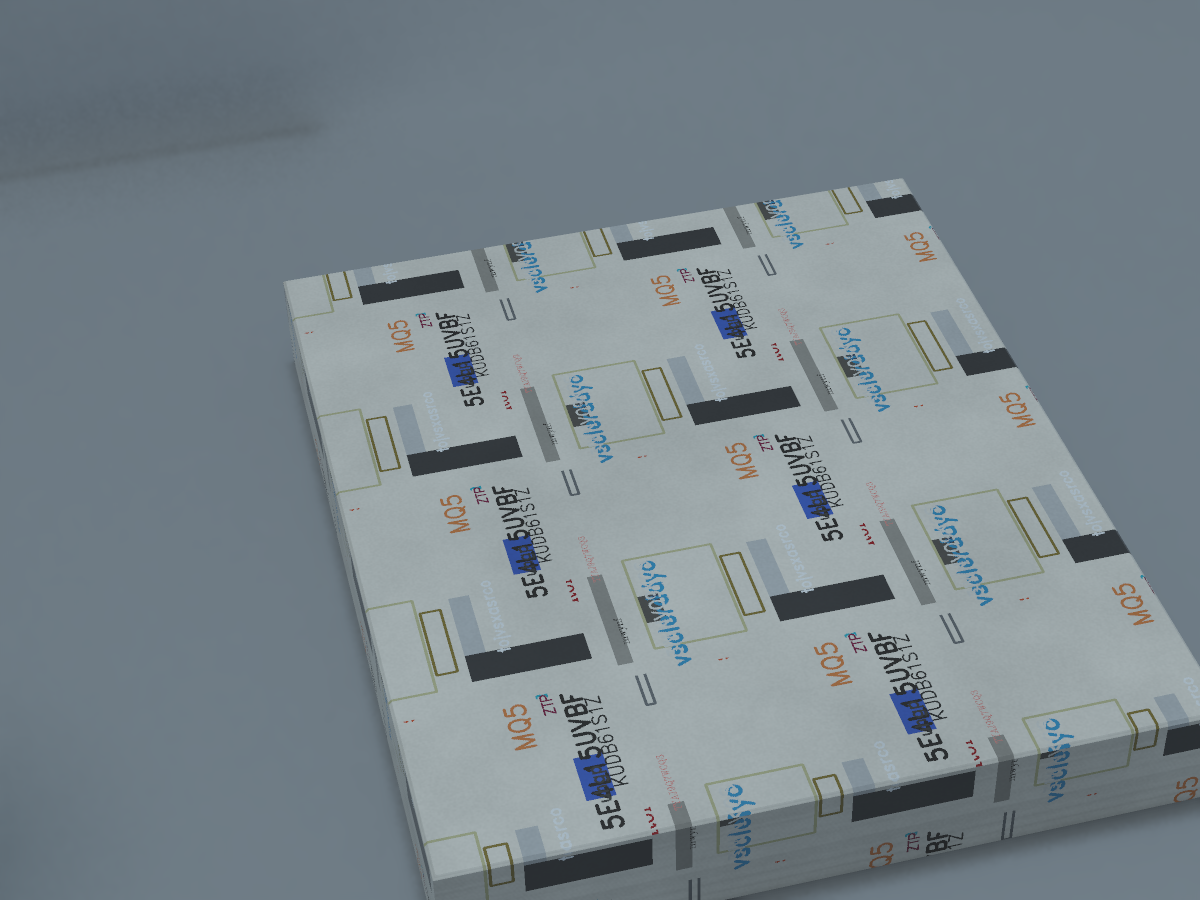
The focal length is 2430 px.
1. What's the z-distance of the spot at (x=662, y=475) from the camera? [millimetres] Digits only.
619
2. What's the z-distance of the spot at (x=933, y=504) from the camera? [millimetres] Digits only.
609
3. What's the z-distance of the spot at (x=220, y=709) from the camera? [millimetres] Digits only.
602
